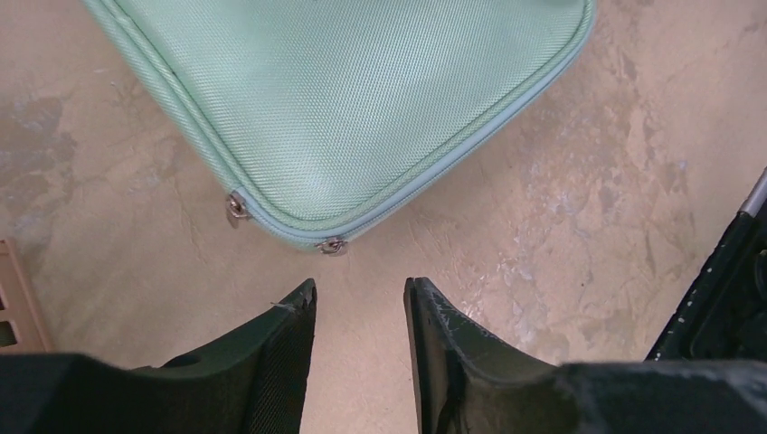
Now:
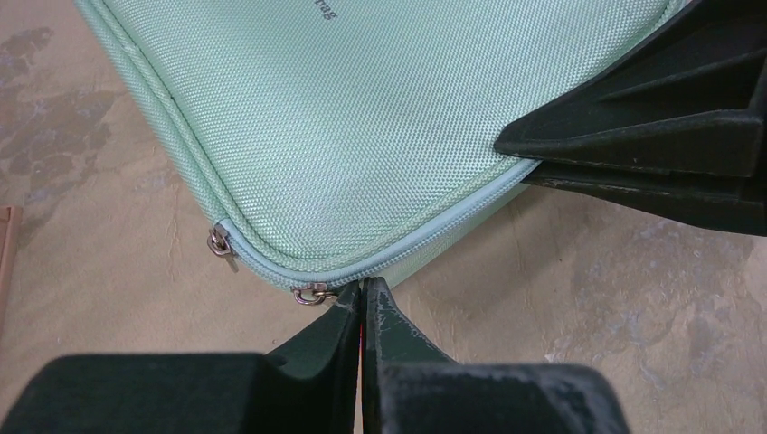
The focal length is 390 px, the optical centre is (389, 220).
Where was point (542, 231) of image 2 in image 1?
[493, 147]
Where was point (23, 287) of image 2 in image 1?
[56, 308]
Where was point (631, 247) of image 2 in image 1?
[556, 146]
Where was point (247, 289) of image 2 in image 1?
[276, 252]
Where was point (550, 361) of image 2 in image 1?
[517, 241]
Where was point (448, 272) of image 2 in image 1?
[433, 196]
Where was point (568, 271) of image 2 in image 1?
[517, 174]
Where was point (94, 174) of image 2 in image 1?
[78, 186]
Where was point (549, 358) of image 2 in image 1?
[516, 240]
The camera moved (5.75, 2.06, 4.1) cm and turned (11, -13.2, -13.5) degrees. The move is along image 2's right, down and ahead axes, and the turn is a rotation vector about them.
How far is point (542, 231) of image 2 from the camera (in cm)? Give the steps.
Match in image 1: (493, 147)
Lens distortion: small
With the camera's turn undone = (493, 147) rotated by (-11, 13.2, 13.5) degrees = (602, 259)
Disparity in x = 602 − 542 = 60 px
Pixels from centre = 602 − 389 = 213 px
Depth = (focal length × move right − pixels from centre × move ahead) ÷ disparity = (390 × 5.75 − 213 × 4.1) ÷ 60 = (2242.5 − 873.3) ÷ 60 = 1369.2 ÷ 60 = 22.8 cm
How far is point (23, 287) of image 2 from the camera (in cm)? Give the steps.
Match in image 1: (56, 308)
Lens distortion: small
With the camera's turn undone = (56, 308) rotated by (-11, 13.2, 13.5) degrees = (160, 307)
Disparity in x = 160 − 23 = 137 px
Pixels from centre = 160 − 389 = -229 px
Depth = (focal length × move right − pixels from centre × move ahead) ÷ disparity = (390 × 5.75 − (-229) × 4.1) ÷ 137 = (2242.5 − (-938.9)) ÷ 137 = 3181.4 ÷ 137 = 23.2 cm
